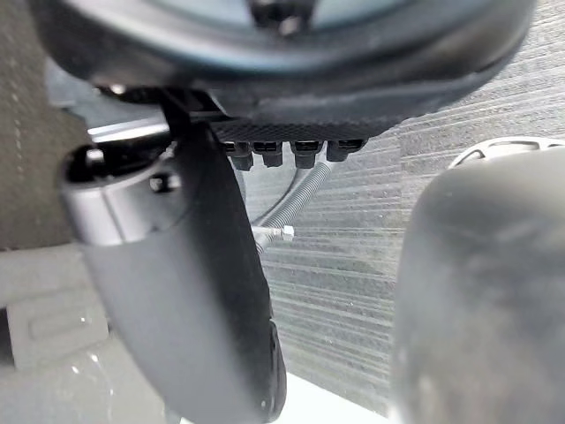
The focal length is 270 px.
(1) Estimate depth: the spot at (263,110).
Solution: around 2.4 inches
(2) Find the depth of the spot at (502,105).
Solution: around 19.2 inches
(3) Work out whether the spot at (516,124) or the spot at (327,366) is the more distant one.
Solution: the spot at (327,366)
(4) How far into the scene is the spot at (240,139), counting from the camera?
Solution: around 3.7 inches
